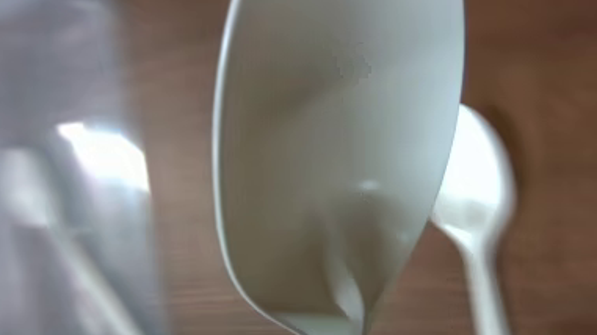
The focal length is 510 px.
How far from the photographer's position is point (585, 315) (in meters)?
0.202

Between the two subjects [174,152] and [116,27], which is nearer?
[174,152]

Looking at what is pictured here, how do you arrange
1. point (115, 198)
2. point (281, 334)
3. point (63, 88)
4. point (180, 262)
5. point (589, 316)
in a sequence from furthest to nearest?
point (63, 88) → point (115, 198) → point (180, 262) → point (281, 334) → point (589, 316)

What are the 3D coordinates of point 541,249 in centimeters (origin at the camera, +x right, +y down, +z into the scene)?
(10.6, 3.6, 21.2)

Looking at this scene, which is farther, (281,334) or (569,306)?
(281,334)

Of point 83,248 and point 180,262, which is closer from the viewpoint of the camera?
point 180,262

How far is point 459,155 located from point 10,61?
1.025ft

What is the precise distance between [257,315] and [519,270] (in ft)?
0.451

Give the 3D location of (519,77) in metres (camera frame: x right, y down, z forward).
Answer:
(0.098, -0.040, 0.221)

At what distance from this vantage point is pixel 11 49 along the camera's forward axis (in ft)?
1.208

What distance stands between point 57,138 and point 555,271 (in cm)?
30.7

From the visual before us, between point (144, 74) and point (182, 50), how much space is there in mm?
30

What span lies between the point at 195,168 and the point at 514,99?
17.4cm

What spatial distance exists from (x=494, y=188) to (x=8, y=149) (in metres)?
0.322

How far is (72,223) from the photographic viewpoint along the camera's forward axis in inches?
13.28

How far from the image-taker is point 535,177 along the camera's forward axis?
0.215 metres

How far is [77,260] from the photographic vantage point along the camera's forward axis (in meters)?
0.334

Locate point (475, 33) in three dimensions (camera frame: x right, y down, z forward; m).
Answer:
(0.081, -0.061, 0.231)

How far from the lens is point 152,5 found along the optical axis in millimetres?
315

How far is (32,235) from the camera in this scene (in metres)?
0.354

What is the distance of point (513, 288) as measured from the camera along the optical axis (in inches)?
8.50

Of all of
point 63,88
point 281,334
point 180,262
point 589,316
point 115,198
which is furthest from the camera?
point 63,88

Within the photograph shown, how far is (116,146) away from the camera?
323 millimetres
